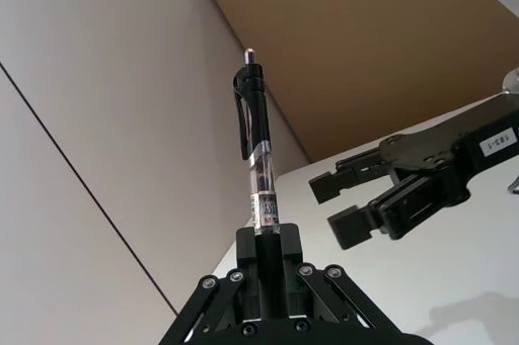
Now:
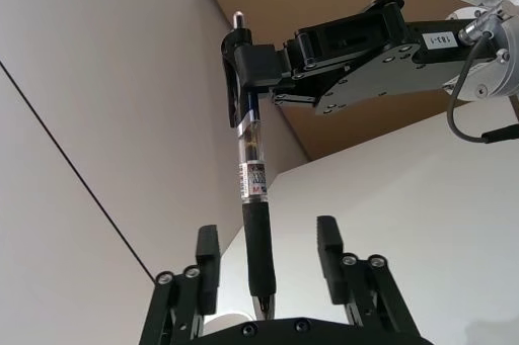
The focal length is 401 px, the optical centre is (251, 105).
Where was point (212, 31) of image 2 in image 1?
[212, 31]
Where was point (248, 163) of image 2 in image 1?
moved
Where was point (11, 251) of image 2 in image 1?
[10, 253]
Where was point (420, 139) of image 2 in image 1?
hidden
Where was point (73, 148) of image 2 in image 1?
[73, 149]
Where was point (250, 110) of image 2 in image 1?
moved
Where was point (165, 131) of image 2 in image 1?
[165, 132]
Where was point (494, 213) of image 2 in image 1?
[495, 215]
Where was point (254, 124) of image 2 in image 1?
moved
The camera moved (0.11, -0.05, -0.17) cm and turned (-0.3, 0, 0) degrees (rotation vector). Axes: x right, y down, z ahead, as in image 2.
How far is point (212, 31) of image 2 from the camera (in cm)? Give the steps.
Match in image 1: (212, 31)
Lens distortion: small
Without the rotation = (212, 31) rotated by (0.3, 0, 0) degrees = (212, 29)
Disparity in y = 29 - 31 = -2 px, too small to triangulate
Estimated depth ~ 93.0 cm
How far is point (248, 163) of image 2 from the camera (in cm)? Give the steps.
Match in image 1: it moved, so can't triangulate
Estimated depth ~ 18.0 cm
